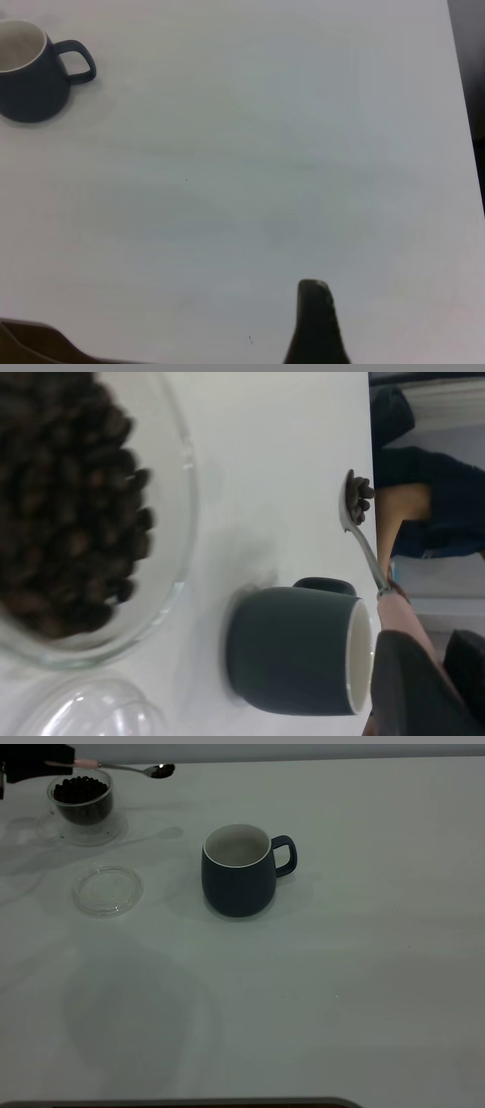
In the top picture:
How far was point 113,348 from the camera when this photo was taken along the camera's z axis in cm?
43.7

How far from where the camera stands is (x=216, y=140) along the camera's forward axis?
554 mm

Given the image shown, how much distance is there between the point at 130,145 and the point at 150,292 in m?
0.180

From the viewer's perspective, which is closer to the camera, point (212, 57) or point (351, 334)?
point (351, 334)

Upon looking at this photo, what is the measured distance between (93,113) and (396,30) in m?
0.428

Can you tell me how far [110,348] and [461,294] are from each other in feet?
1.163

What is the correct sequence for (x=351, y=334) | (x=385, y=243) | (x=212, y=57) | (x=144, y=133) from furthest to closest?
1. (x=212, y=57)
2. (x=144, y=133)
3. (x=385, y=243)
4. (x=351, y=334)

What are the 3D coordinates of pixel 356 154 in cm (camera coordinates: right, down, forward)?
(14.2, -3.8, 55.4)

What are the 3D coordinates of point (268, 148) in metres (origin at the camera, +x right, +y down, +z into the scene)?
(0.036, -0.045, 0.552)

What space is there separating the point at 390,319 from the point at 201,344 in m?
0.189

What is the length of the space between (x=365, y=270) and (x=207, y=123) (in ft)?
0.825

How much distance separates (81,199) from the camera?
50.9cm

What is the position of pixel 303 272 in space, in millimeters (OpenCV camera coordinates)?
(68, 90, 481)

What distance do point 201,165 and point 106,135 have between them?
12.0 cm

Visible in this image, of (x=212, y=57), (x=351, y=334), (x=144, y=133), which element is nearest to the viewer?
(x=351, y=334)

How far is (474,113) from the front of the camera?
103.5cm

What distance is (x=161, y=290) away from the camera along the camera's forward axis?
46.5 centimetres

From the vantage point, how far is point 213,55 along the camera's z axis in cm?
61.6

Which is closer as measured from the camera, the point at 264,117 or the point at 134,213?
the point at 134,213

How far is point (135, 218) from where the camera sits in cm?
50.1

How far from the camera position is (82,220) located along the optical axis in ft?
1.630

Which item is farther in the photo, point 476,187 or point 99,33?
point 99,33

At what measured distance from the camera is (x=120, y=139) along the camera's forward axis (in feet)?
1.797
